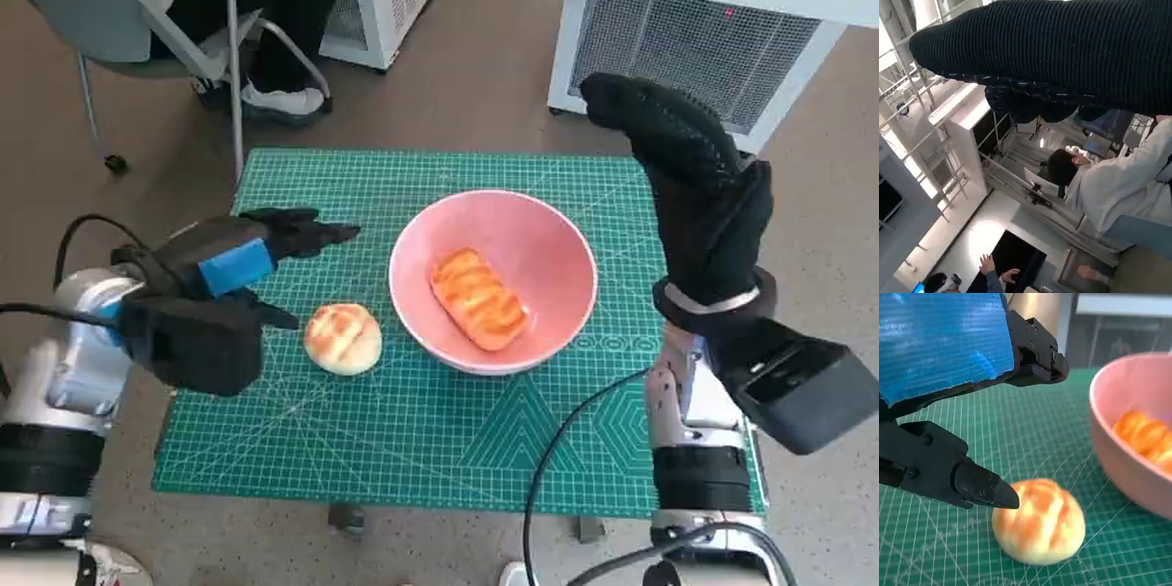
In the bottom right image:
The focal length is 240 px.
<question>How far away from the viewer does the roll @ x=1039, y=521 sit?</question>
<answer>about 19.1 cm</answer>
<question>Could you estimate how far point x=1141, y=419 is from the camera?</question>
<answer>about 24.7 cm</answer>
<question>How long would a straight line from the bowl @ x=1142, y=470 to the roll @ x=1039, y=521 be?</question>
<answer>about 8.6 cm</answer>
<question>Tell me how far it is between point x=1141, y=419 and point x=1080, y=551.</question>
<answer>about 14.4 cm</answer>
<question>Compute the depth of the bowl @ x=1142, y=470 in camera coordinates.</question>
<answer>about 16.9 cm</answer>
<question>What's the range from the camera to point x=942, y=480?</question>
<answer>about 8.8 cm</answer>
